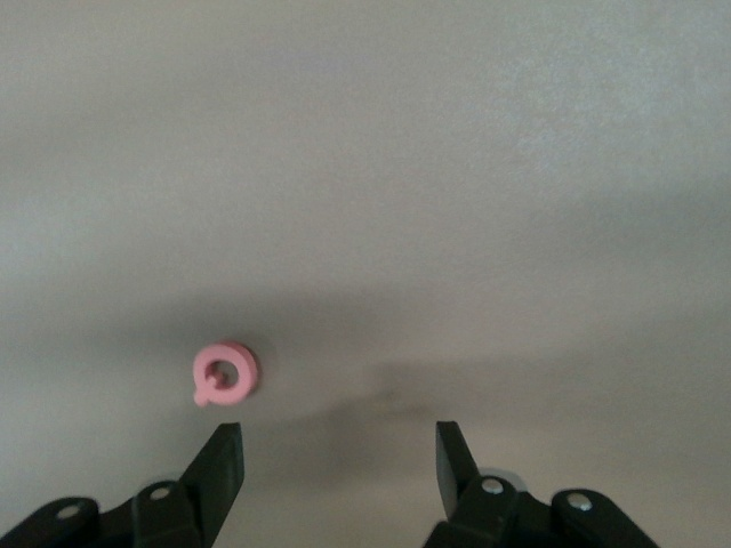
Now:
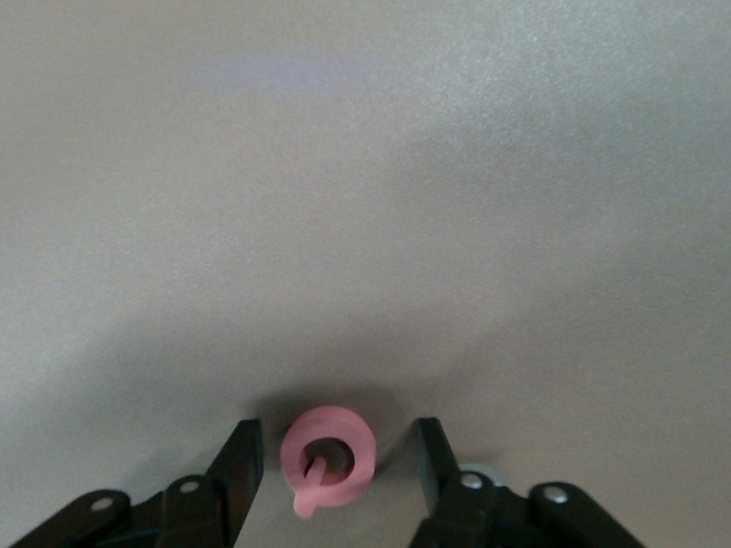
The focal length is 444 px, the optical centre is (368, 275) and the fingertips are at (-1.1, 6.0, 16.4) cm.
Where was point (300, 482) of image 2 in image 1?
[202, 383]
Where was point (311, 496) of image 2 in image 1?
[207, 393]
